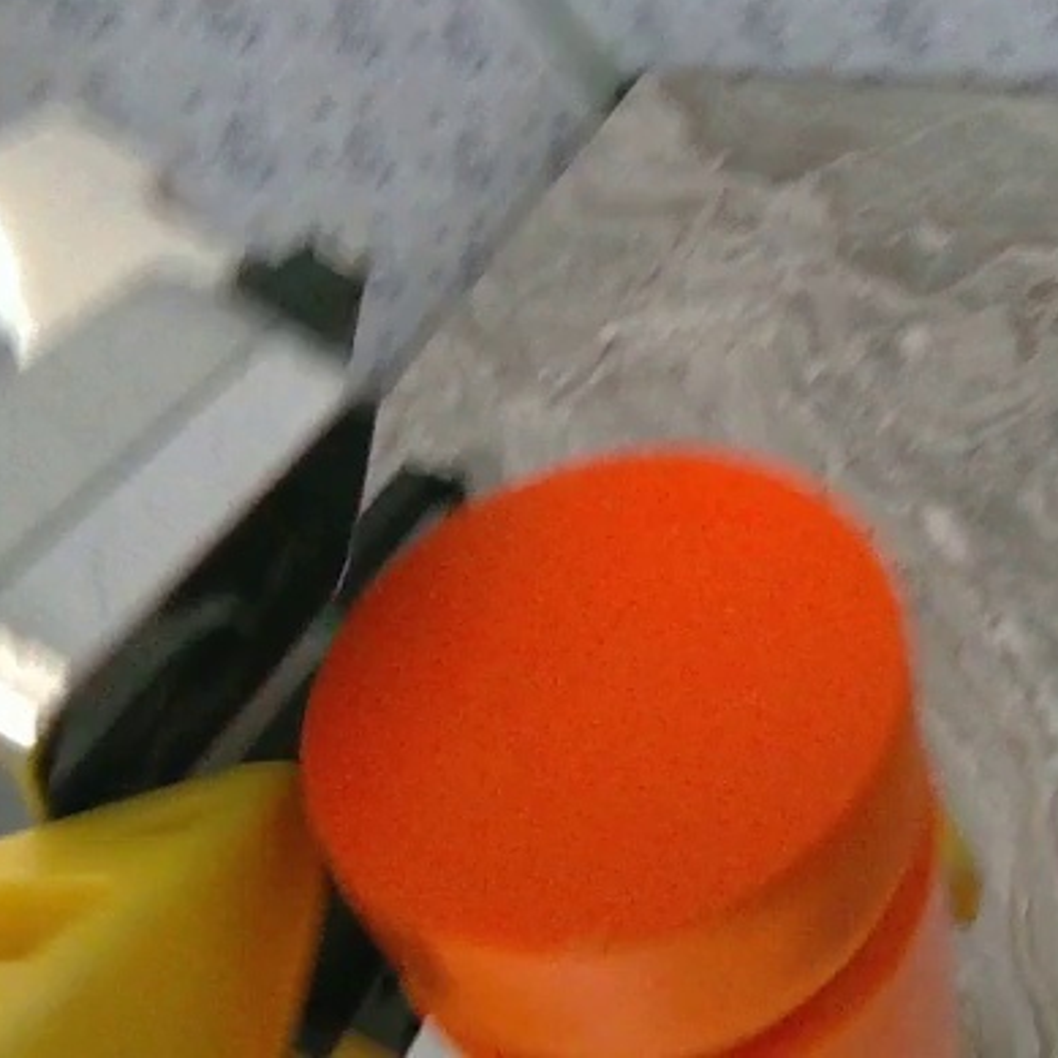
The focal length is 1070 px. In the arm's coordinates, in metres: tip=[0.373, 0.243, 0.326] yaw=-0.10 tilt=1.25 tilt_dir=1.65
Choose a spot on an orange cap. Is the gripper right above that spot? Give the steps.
Orange cap: at (616, 773)
Going straight down, the gripper lands at: (695, 808)
Offset right in the image ≈ 0.006 m (measured in the arm's xy plane; from this camera angle, the point appears left of the landing spot)
Offset up in the image ≈ -0.006 m (measured in the arm's xy plane; from this camera angle, the point appears above the landing spot)
Image right, in the arm's axes = (cos(yaw), sin(yaw)) = (cos(-0.10), sin(-0.10)) = (0.995, -0.100)
Image up, in the arm's axes = (-sin(yaw), cos(yaw)) = (0.100, 0.995)
Move = offset right × image right + offset up × image up = 0.006 × (0.995, -0.100) + (-0.006) × (0.100, 0.995) = (0.005, -0.007) m
New position = tip + move = (0.373, 0.243) + (0.005, -0.007) = (0.378, 0.236) m
Length of the move = √(0.005² + (-0.007)²) = 0.009 m
Lined up (within 0.02 m)? 0.009 < 0.02, so yes
